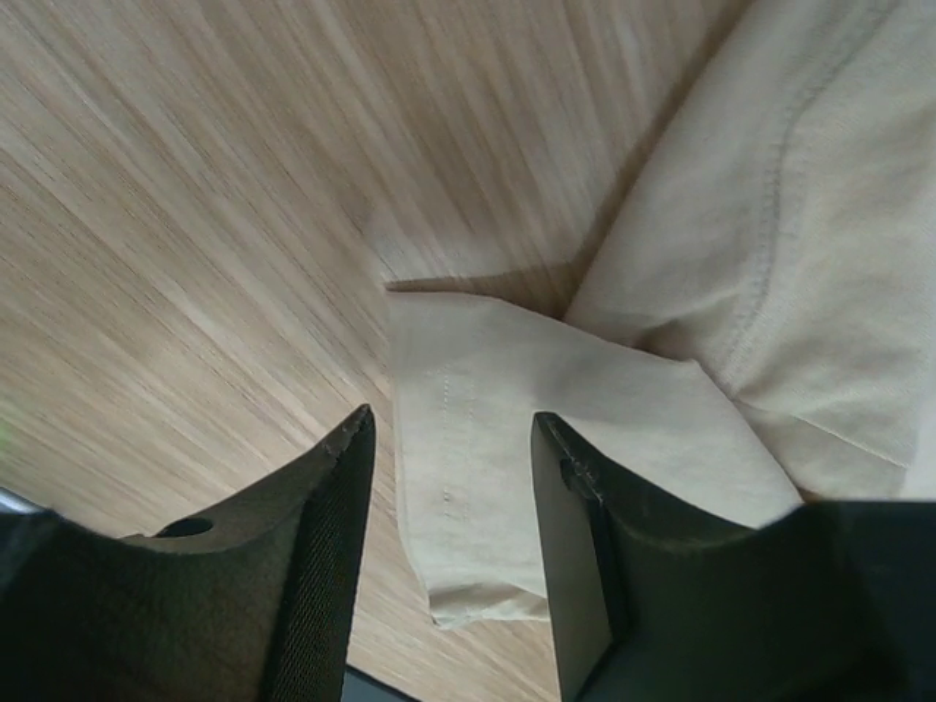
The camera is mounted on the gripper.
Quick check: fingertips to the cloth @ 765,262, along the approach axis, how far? The cloth @ 765,262: 0.019 meters.
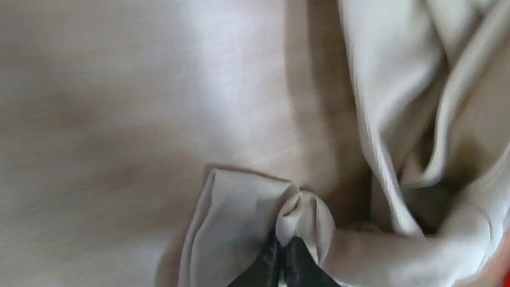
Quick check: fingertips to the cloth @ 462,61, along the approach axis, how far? The cloth @ 462,61: 0.046 meters.
